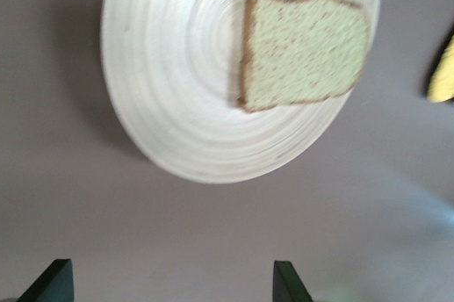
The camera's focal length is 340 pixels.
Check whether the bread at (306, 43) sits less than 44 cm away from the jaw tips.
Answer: yes
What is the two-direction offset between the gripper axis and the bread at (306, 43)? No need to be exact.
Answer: 0.13 m to the right, 0.16 m up
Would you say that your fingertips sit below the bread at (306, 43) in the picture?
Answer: yes
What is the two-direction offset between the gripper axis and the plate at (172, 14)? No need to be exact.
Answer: 0.01 m to the left, 0.17 m up
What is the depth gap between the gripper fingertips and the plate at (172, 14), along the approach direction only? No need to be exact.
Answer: 0.15 m
